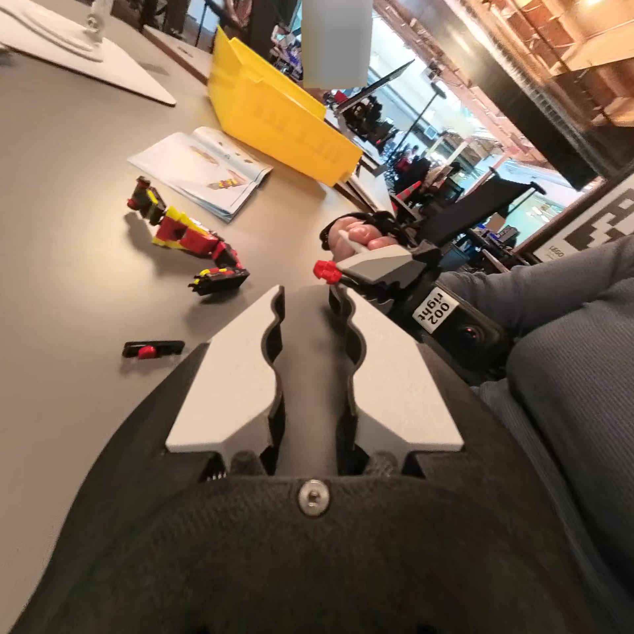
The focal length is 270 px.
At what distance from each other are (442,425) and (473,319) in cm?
20.1

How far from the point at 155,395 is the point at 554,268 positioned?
49.7 centimetres

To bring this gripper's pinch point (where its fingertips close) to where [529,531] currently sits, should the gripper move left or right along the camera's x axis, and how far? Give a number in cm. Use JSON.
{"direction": "right", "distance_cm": 3.9}

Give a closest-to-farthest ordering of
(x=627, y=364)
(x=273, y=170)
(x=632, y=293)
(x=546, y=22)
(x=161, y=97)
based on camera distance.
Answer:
(x=627, y=364) < (x=632, y=293) < (x=161, y=97) < (x=273, y=170) < (x=546, y=22)

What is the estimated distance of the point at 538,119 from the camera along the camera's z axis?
4915mm

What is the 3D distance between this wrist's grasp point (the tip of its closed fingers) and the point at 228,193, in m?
0.23

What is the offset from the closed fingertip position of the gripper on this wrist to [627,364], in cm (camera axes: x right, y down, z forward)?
(29.4, 6.0, 10.0)

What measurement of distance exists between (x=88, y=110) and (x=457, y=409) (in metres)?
0.40

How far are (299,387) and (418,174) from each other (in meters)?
5.68

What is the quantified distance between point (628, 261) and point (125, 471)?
498mm

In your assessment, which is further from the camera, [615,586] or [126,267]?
[615,586]

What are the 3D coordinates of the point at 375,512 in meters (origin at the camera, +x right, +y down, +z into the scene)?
(0.011, 0.036, 0.048)

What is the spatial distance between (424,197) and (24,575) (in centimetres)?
564.1

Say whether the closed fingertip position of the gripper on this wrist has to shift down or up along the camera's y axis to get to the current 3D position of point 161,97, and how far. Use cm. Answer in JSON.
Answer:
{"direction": "up", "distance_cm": 30.7}

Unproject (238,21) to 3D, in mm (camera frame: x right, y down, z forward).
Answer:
(-841, -3153, 2839)

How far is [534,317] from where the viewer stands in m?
0.39

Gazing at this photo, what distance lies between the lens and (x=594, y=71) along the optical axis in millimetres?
4277

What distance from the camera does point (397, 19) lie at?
16.138ft

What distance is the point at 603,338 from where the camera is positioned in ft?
0.92

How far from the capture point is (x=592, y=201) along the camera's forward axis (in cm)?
68.7

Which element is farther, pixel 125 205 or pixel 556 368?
pixel 556 368

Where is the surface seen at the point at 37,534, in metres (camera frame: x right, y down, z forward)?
(-0.093, 0.072, 0.088)

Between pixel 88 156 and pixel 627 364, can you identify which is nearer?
pixel 88 156

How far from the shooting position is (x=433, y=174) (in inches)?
184.45

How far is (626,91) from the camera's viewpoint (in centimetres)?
429.3

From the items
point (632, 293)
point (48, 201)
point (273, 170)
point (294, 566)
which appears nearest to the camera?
point (294, 566)

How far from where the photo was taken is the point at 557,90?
14.900ft
